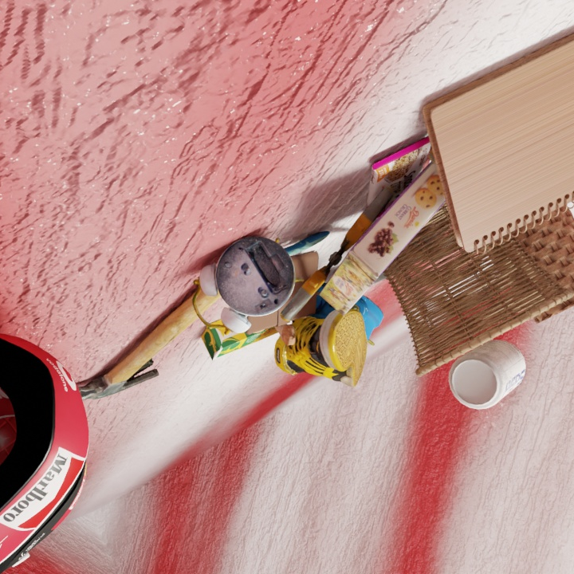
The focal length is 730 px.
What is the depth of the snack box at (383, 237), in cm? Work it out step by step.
Opposite edges: (440, 178), (327, 302)
True span ≈ 18.3 cm
Apparent span = √((440 − 327)² + (302 − 178)²) = 168 px
Distance = focal length × true span ÷ apparent span = 730 × 18.3 ÷ 168 = 79.5 cm
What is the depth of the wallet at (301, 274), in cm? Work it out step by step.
Opposite edges: (313, 251), (258, 331)
True span ≈ 12.2 cm
Apparent span = √((313 − 258)² + (331 − 251)²) = 97 px
Distance = focal length × true span ÷ apparent span = 730 × 12.2 ÷ 97 = 91.8 cm
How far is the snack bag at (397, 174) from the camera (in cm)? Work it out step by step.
Opposite edges: (429, 143), (364, 211)
True span ≈ 10.5 cm
Apparent span = √((429 − 364)² + (211 − 143)²) = 94 px
Distance = focal length × true span ÷ apparent span = 730 × 10.5 ÷ 94 = 81.5 cm
